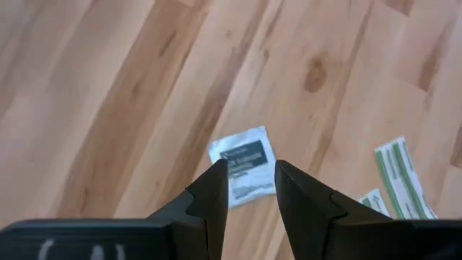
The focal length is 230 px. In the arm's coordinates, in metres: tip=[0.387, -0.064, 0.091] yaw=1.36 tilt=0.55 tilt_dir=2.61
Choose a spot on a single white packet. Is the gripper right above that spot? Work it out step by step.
Single white packet: at (244, 165)
Spot straight below the gripper: (225, 172)
Gap right in the image ≈ 0.015 m
Gap up in the image ≈ 0.005 m
Image right, in the arm's axes = (cos(yaw), sin(yaw)) = (cos(1.36), sin(1.36)) = (0.209, 0.978)
Image up, in the arm's axes = (-sin(yaw), cos(yaw)) = (-0.978, 0.209)
Move = gap right * image right + gap up * image up = 0.015 * (0.209, 0.978) + 0.005 * (-0.978, 0.209) = (-0.002, 0.016) m
Target = tip + move = (0.387, -0.064) + (-0.002, 0.016) = (0.385, -0.048) m
Distance to move = sqrt((-0.002)^2 + 0.016^2) = 0.016 m
Lined up (within 0.02 m)? 0.016 < 0.02, so yes
